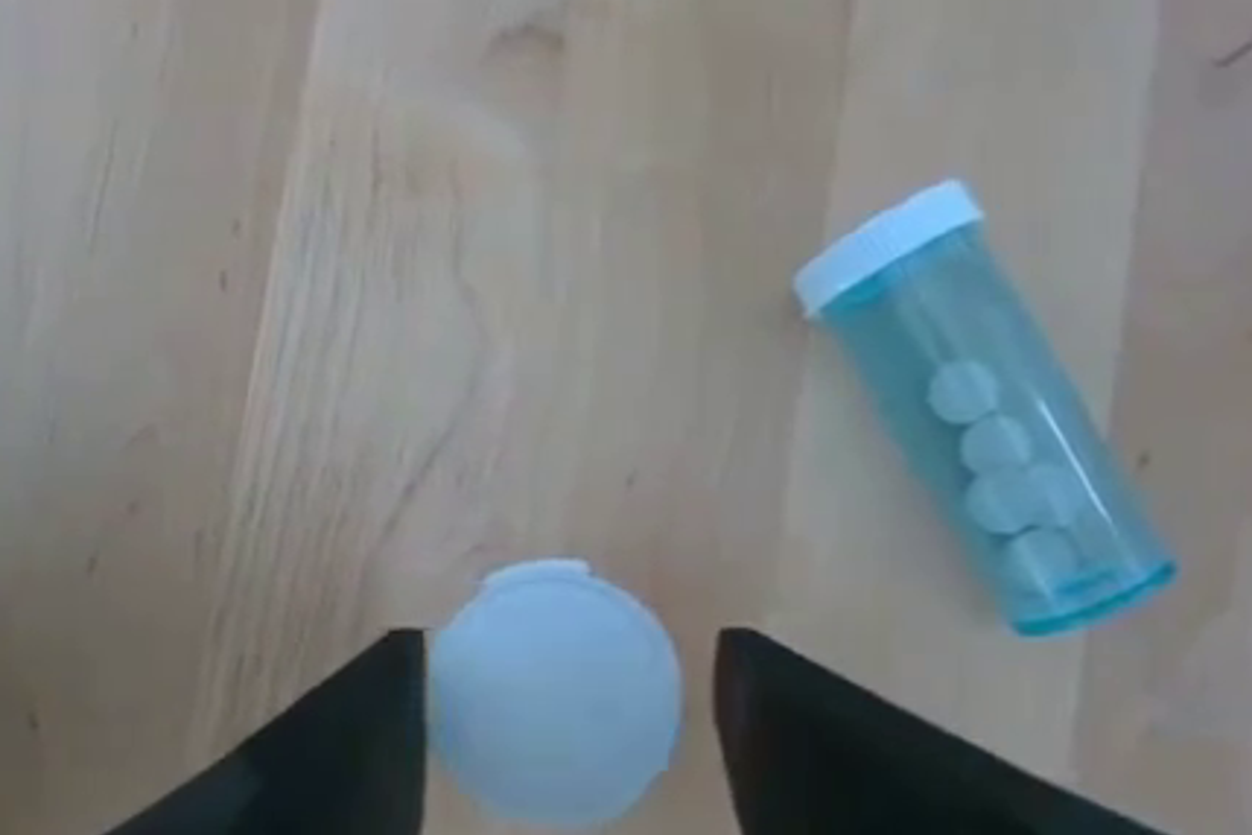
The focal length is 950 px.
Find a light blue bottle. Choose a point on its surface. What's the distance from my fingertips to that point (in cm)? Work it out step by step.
Where the fingertips would meet: pixel (576, 675), depth: about 11.0 cm
Light blue bottle: pixel (906, 287), depth: about 12.9 cm
Ahead = object depth - fingertip depth = 12.9 - 11.0 = 1.9 cm
Right of the fingertips: about 4.7 cm
Down from the fingertips: about -5.0 cm
Total distance = sqrt(ahead^2 + right^2 + down^2) = sqrt(1.9^2 + 4.7^2 + (-5.0)^2) = 7.1 cm
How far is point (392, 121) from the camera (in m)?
0.168
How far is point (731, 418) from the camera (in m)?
0.153
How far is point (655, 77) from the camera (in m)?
0.160
